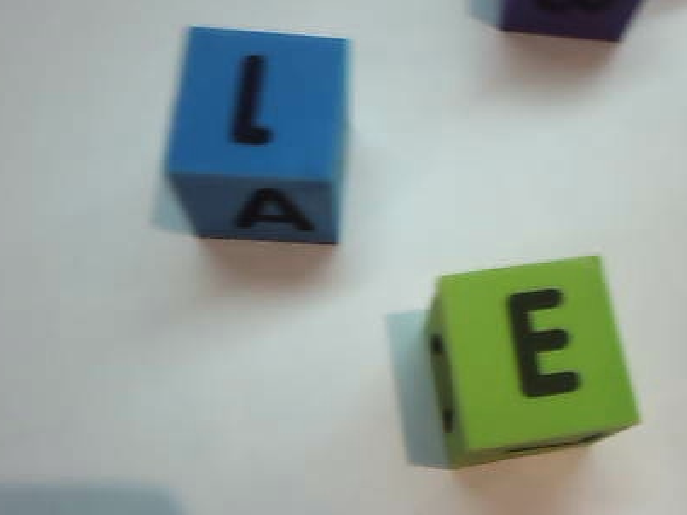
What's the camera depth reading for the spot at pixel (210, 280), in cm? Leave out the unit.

28

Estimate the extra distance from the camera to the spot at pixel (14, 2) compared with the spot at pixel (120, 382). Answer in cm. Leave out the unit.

6

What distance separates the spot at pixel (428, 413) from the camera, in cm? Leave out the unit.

26

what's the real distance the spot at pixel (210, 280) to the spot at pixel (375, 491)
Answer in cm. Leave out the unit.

9

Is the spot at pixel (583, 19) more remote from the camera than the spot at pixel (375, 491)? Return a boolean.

true

